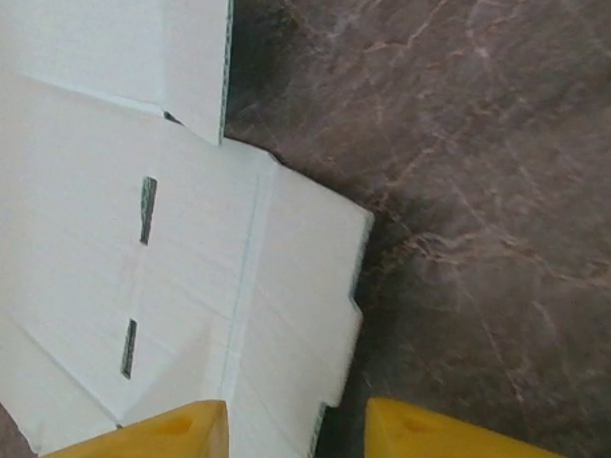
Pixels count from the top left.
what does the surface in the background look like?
dark brownish-grey marble look with lighter veins

Say whether the spot at pixel (213, 97) is located less than 0.2 meters from the camera that shot this.
yes

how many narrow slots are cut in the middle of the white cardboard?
there are two narrow slots.

Estimate the distance between the camera and the paper box at (88, 257). [m] A rough figure will do.
0.18

Could you check if the spot at pixel (165, 333) is closer to the camera than 0.075 meters?
no

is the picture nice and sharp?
not really, it's a bit soft and grainy.

